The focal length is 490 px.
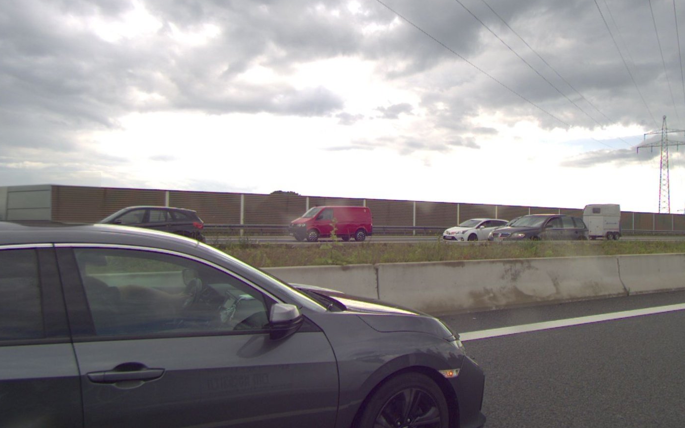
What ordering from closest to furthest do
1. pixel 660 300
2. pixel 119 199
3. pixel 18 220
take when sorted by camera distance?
pixel 660 300, pixel 18 220, pixel 119 199

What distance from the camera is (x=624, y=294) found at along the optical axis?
9451 mm

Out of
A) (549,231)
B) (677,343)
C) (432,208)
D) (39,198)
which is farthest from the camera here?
(432,208)

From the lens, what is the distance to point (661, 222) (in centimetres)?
6383

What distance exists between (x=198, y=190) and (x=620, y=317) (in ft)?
95.7

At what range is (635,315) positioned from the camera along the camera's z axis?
7588 millimetres

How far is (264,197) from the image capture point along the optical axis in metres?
35.1

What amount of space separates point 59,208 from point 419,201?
26.5 m

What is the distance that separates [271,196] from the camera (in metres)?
35.3

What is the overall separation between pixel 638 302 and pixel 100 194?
1160 inches

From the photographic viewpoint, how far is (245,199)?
3440 centimetres

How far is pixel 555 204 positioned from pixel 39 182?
1833 inches

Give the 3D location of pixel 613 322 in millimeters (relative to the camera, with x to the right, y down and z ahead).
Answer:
(3932, 1511, 6963)

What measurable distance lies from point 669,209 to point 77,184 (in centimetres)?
7011

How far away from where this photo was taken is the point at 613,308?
793 centimetres

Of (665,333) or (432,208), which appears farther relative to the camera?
(432,208)

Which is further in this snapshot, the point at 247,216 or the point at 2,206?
the point at 247,216

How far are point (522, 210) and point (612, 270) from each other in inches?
1606

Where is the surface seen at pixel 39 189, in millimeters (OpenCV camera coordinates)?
(-17472, -1359, 28432)

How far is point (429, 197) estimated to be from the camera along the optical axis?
4247 cm

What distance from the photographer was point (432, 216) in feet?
139

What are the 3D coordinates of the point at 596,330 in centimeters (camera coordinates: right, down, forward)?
(341, 149, 644)

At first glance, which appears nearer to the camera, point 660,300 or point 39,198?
point 660,300
